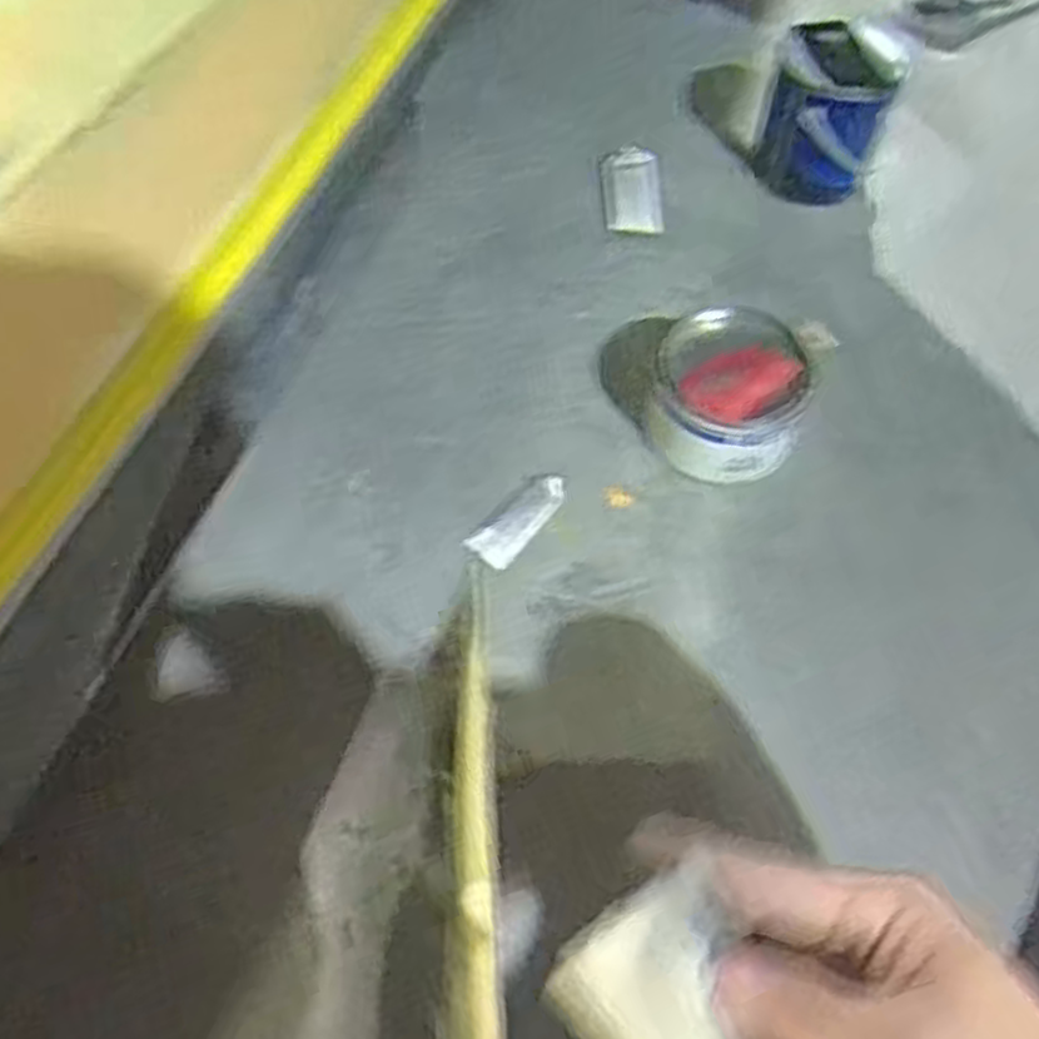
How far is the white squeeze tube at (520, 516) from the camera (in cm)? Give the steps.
Edge pixels: (562, 477), (480, 561)
Real size: about 11.6 cm
Size in the image = sqrt((562 - 480)^2 + (561 - 477)^2) = 117 px
Focal length: about 950 px
Distance = focal length * real size / size in the image = 950 * 11.6 / 117 = 94.2 cm
